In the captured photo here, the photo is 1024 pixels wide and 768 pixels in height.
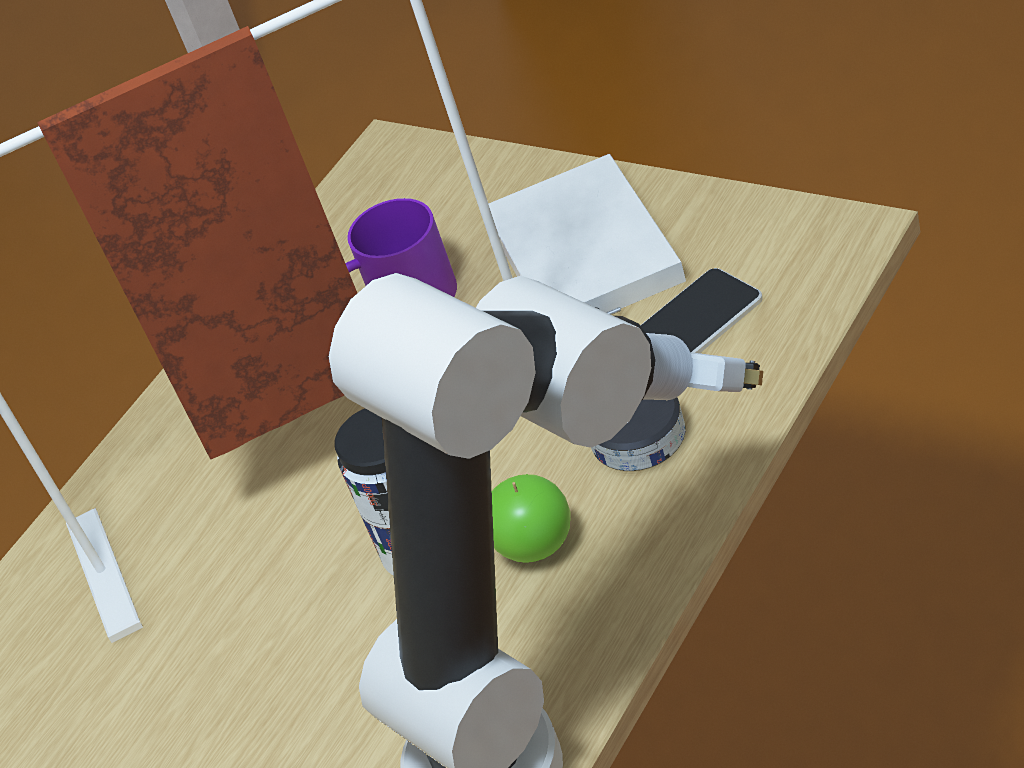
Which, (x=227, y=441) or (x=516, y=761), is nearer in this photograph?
(x=516, y=761)

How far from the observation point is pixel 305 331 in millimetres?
1691

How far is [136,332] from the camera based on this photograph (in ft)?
10.951

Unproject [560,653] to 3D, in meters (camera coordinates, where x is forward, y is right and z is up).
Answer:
(1.592, 0.039, -0.217)

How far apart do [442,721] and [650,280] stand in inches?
23.35

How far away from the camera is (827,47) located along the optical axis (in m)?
3.428

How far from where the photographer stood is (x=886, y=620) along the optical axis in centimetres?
254.6

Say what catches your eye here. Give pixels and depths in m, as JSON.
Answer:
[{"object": "box", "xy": [587, 237], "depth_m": 1.907}]

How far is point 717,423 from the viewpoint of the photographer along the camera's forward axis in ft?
5.673

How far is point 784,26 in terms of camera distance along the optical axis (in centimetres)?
350.2

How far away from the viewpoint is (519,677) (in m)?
1.420

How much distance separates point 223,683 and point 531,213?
576 mm

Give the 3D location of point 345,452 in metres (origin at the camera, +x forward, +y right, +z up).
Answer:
(1.598, -0.135, -0.055)

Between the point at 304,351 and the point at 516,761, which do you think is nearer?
the point at 516,761

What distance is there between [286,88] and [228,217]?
220.3 cm

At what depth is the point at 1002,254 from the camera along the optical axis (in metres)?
2.965

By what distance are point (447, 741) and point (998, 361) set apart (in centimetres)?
162.5

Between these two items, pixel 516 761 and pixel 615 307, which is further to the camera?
pixel 615 307
